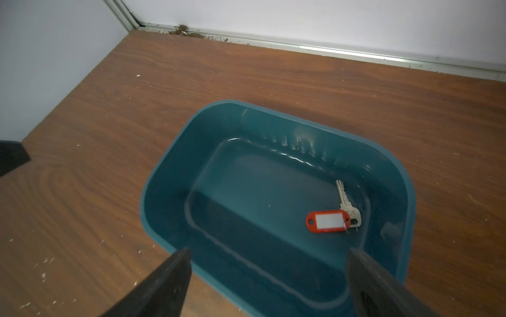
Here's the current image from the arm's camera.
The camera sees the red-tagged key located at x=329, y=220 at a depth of 20.0 centimeters.
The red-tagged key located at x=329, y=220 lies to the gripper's right.
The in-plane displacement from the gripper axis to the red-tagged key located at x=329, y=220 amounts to 7.7 centimeters to the right and 5.9 centimeters down.
